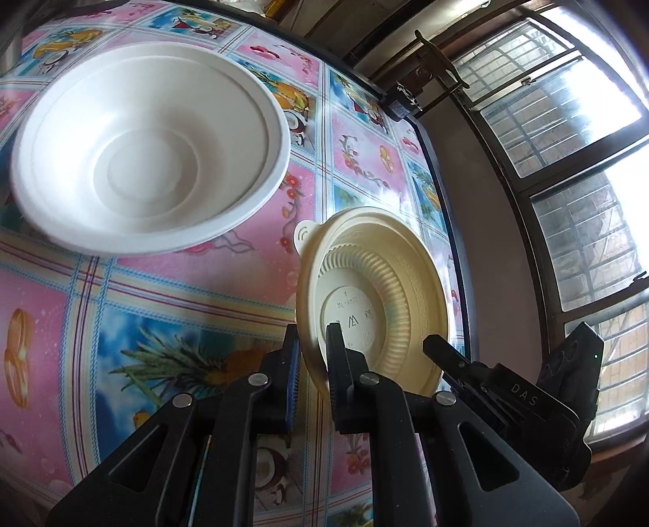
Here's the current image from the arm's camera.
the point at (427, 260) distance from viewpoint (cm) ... 18
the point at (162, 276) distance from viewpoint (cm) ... 12
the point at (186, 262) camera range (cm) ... 13
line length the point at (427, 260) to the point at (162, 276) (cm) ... 18
